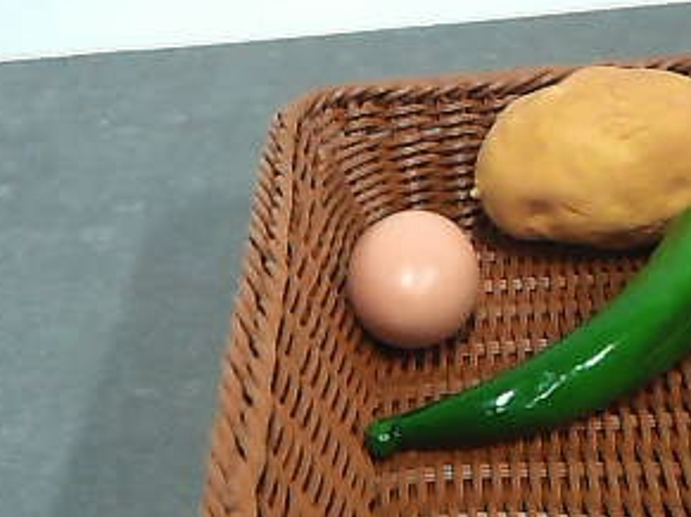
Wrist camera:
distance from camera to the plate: No plate visible.
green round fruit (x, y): Not in this picture.
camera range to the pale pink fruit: 0.333 m.
